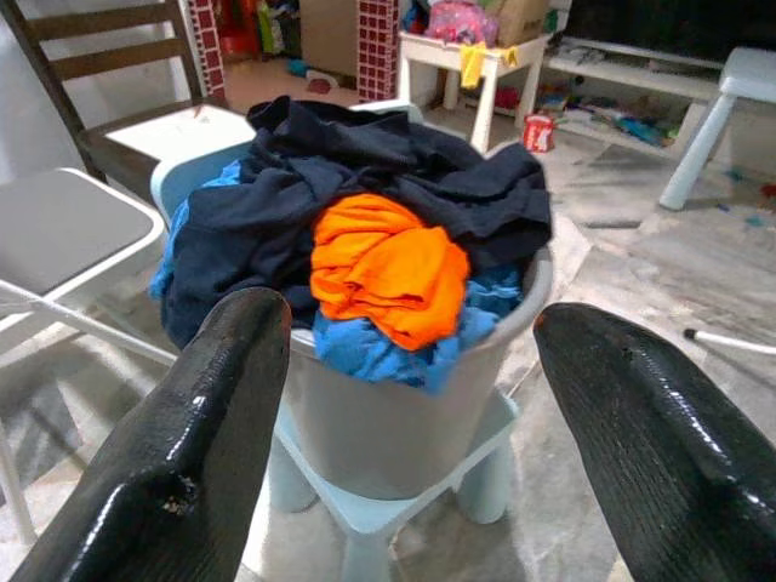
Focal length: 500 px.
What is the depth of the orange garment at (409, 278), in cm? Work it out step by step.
Real size ≈ 13.4 cm
Opposite edges: (315, 241), (462, 299)
Size in pixels = sqrt((462 - 315)^2 + (299 - 241)^2) = 158 px
Distance from the camera = focal length * real size / size in pixels = 500 * 13.4 / 158 = 42.4 cm
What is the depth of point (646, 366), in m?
0.070
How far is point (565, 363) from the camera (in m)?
0.092
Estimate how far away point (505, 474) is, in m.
0.829
